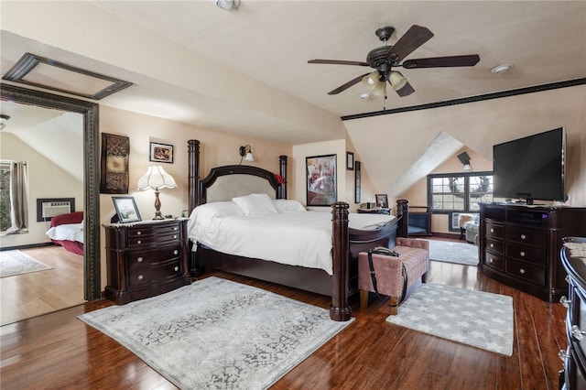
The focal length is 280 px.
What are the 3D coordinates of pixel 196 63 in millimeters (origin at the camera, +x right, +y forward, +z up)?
(-976, 2869, 1327)

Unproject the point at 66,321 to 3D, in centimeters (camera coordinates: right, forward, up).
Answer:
(-211, 264, -118)

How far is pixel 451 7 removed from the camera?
217 centimetres

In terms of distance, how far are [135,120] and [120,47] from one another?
149cm

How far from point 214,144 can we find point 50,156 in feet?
9.72

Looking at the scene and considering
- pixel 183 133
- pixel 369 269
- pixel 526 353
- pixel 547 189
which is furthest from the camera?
pixel 183 133

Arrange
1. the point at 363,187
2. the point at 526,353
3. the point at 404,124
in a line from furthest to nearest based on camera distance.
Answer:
the point at 363,187
the point at 404,124
the point at 526,353

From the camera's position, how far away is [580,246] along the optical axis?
1.27m

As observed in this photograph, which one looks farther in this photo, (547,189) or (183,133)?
(183,133)

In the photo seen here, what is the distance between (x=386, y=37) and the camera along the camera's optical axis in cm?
246

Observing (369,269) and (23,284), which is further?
(23,284)

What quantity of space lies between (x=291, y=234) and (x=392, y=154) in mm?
3567

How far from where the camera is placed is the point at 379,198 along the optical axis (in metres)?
6.63

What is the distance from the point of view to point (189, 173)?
13.7ft

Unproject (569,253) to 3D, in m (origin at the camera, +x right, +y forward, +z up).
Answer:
(1.16, 1.20, -0.24)

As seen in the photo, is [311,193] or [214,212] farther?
[311,193]

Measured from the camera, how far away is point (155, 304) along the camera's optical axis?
3.00 meters

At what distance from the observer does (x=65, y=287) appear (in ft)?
11.5

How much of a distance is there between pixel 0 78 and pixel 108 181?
127 cm

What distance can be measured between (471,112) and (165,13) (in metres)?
4.27

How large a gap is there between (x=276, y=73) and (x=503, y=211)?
3.40 metres

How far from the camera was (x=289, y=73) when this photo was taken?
11.1 ft

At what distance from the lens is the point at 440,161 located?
6586 mm
